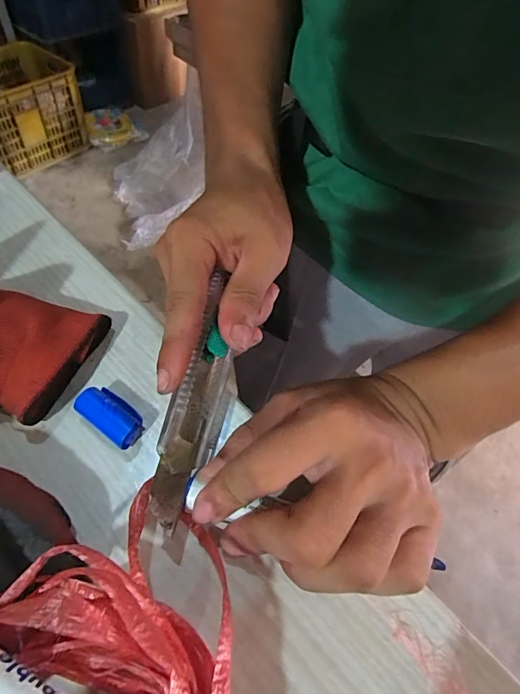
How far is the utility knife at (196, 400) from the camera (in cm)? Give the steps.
Edge pixels: (228, 277), (152, 512)
Real span across the line of sight ≈ 12.8 cm
Apparent span = sqrt((228 - 152)^2 + (512 - 277)^2) = 247 px
Focal length ≈ 430 px
Depth = focal length * real span / apparent span = 430 * 12.8 / 247 = 22.3 cm
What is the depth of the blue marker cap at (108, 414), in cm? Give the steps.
Edge pixels: (82, 391), (138, 439)
Real span across the line of sight ≈ 3.9 cm
Apparent span = sqrt((138 - 82)^2 + (439 - 391)^2) = 74 px
Depth = focal length * real span / apparent span = 430 * 3.9 / 74 = 22.7 cm
